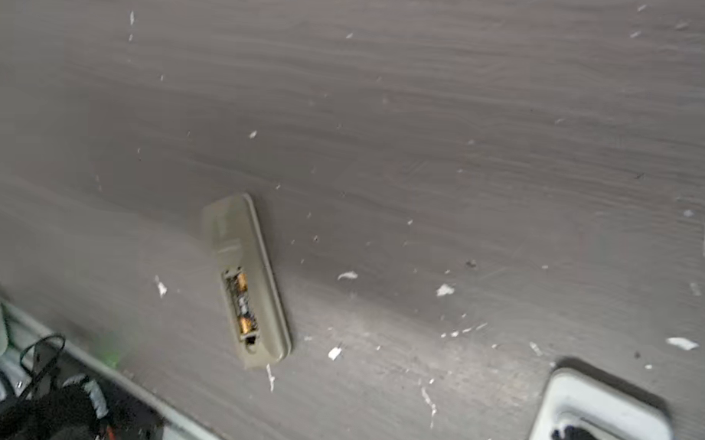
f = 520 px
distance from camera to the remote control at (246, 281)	0.422 metres
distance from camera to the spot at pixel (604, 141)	0.311 metres
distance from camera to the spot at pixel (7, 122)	0.582 metres
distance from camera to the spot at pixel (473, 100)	0.341 metres
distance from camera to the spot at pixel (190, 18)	0.439 metres
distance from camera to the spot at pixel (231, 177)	0.441 metres
